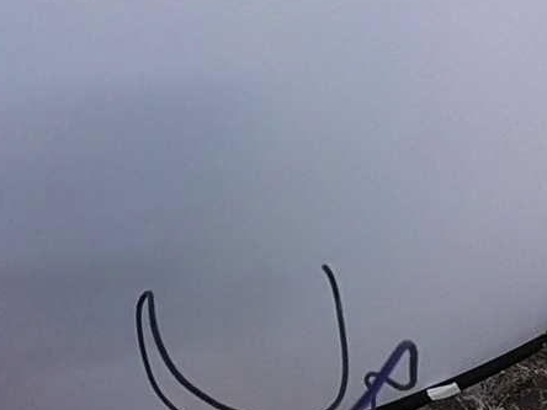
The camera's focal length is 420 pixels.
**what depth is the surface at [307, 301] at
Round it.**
40 centimeters

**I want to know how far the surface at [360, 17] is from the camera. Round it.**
28 centimeters

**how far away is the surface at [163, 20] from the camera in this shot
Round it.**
23 centimeters

